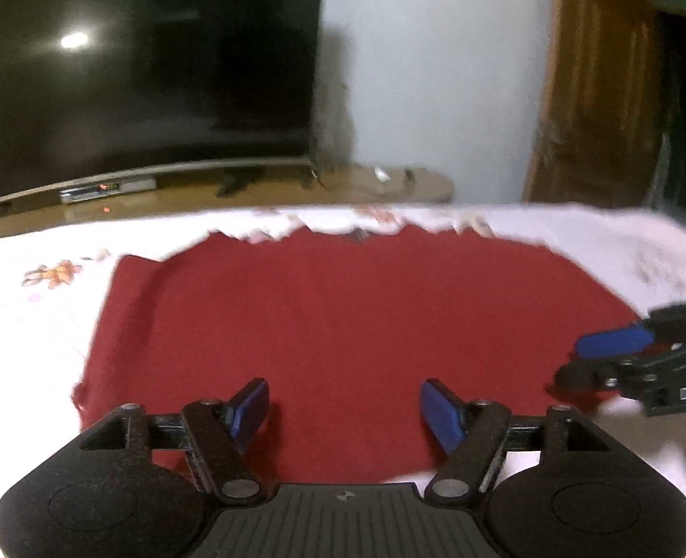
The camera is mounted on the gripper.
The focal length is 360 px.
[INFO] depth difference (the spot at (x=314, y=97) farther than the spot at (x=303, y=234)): 45.4 centimetres
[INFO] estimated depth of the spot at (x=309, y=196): 81.5 centimetres
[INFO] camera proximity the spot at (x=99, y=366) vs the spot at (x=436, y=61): The spot at (x=99, y=366)
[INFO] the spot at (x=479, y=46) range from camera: 110.1 centimetres
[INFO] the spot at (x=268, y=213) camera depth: 44.2 centimetres
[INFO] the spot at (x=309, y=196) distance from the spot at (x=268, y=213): 38.9 centimetres
